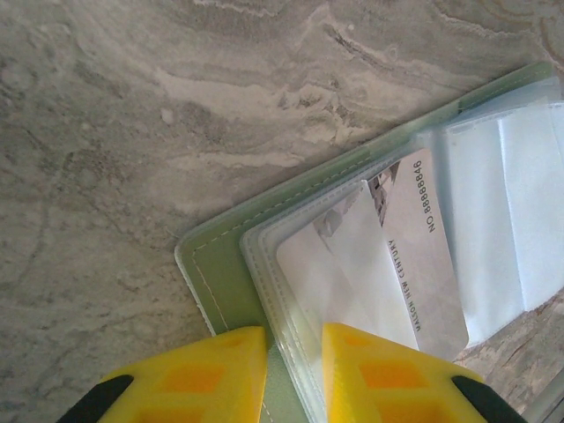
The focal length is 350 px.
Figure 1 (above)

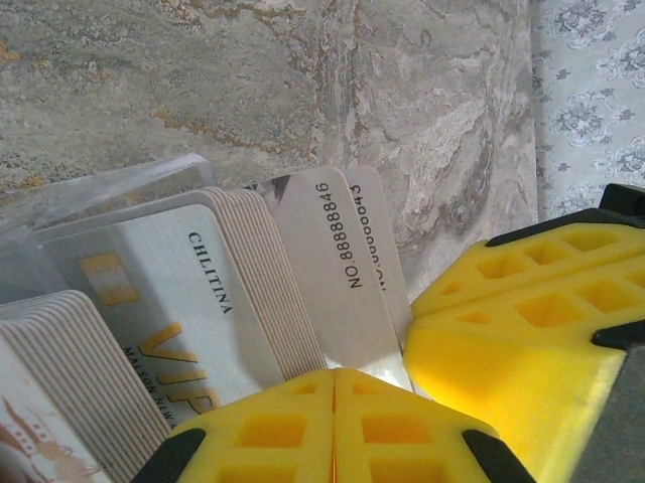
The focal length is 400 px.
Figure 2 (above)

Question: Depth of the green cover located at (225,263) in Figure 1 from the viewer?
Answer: About 8.4cm from the camera.

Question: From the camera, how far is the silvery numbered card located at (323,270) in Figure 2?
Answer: 8.4cm.

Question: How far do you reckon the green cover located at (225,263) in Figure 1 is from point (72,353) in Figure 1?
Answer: 3.6cm

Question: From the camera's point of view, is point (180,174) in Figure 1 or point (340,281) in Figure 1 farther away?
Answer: Probably point (340,281) in Figure 1.

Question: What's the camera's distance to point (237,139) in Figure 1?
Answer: Roughly 7.9cm from the viewpoint.

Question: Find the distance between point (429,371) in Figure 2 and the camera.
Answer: It's about 8.8cm away.

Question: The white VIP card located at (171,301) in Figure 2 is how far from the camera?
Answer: Its depth is about 7.8cm.

